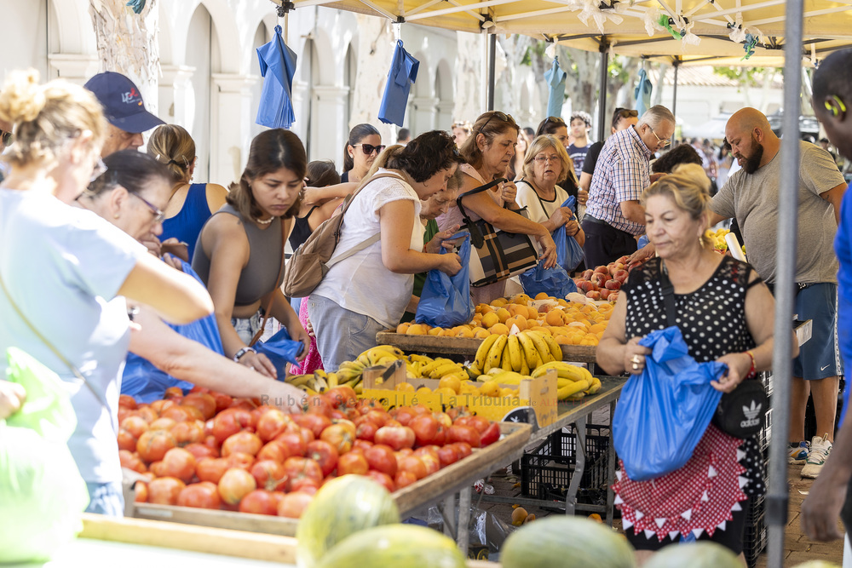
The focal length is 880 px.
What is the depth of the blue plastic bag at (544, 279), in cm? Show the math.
Opposite edges: (519, 279), (572, 279)
Real size: about 33.9 cm
Apparent size = 572 - 519 = 53 px
Distance = focal length * real size / apparent size = 880 * 33.9 / 53 = 562.9 cm
